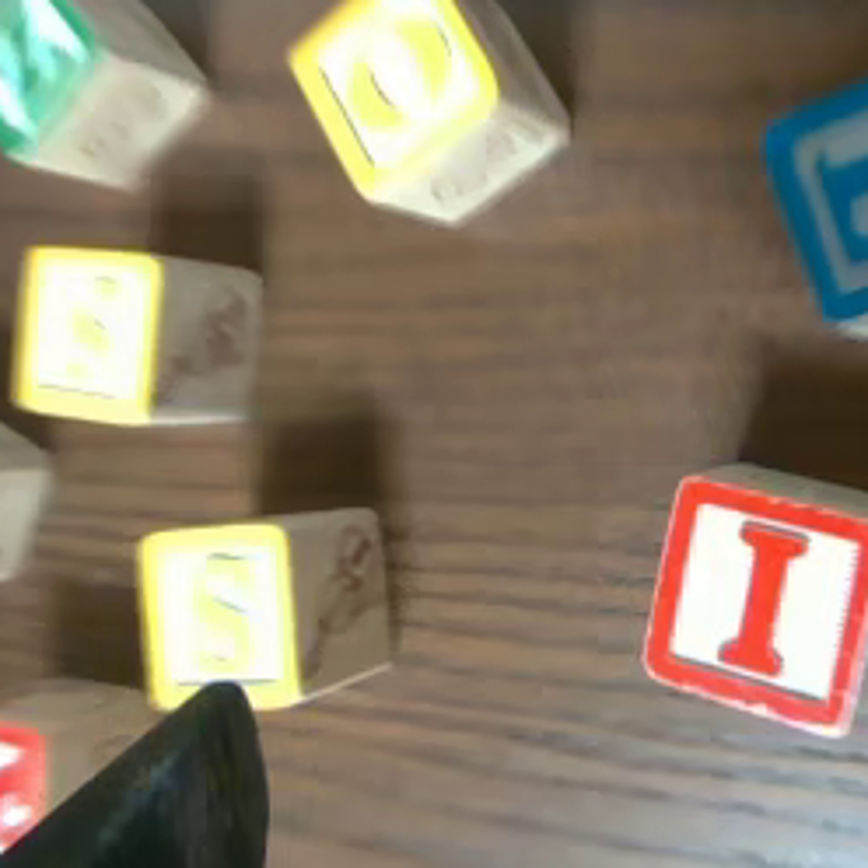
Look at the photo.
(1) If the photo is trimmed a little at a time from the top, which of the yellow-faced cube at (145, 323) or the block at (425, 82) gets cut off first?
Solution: the block
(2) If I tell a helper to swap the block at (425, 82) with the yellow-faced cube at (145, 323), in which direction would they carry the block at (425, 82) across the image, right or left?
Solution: left
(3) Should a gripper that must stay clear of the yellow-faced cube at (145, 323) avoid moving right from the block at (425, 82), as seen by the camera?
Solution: no
